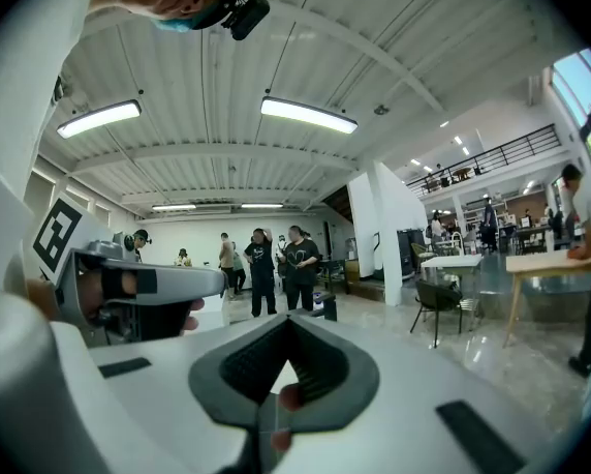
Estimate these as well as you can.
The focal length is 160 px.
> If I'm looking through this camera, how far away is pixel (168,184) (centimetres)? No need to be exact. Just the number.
283
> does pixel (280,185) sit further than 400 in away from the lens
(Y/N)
N.
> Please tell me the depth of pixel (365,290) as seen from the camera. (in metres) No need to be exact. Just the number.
2.98
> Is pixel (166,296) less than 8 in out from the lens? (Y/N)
Y.
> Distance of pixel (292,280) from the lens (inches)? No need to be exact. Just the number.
82
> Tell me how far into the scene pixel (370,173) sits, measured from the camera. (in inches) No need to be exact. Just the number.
106
